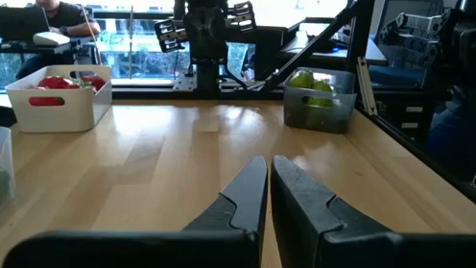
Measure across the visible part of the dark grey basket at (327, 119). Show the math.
True size ≈ 13.2 cm
Opposite edges: (284, 96), (354, 104)
Size in the image = √((354 − 284)² + (104 − 96)²) = 70 px
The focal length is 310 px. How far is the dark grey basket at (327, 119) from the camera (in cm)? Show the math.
Depth = focal length × true size / size in the image = 310 × 13.2 / 70 = 58.5 cm
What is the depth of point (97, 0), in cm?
328.7
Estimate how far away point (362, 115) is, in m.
0.712
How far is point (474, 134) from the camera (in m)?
0.502
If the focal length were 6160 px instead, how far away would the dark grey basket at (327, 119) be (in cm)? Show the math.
Depth = focal length × true size / size in the image = 6160 × 13.2 / 70 = 1161.6 cm
